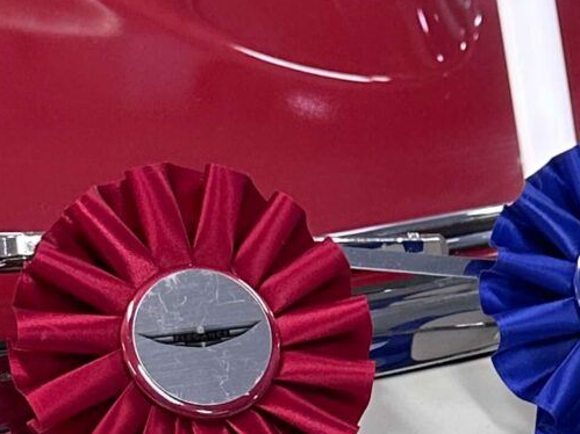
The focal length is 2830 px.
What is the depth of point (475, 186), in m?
0.911
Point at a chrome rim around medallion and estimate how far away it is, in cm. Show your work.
Position in the image: (200, 341)
Endpoints: (129, 308), (270, 375)
Size in the image = sqrt((270 - 129)**2 + (375 - 308)**2) = 156 px
Real size ~ 4.2 cm
Distance from the camera = focal length * real size / size in the image = 2830 * 4.2 / 156 = 76.2 cm
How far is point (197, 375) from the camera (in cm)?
76.7
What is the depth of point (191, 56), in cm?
88.9
